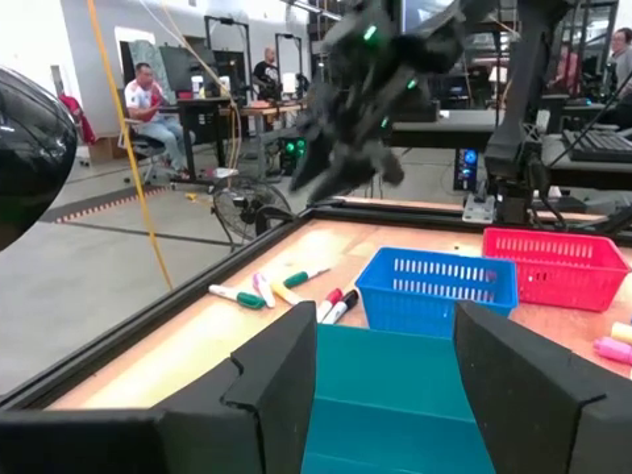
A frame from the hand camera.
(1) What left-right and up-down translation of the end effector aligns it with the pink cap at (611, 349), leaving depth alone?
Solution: 23.8 cm right, then 17.1 cm down
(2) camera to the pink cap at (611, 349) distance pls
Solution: 39.0 cm
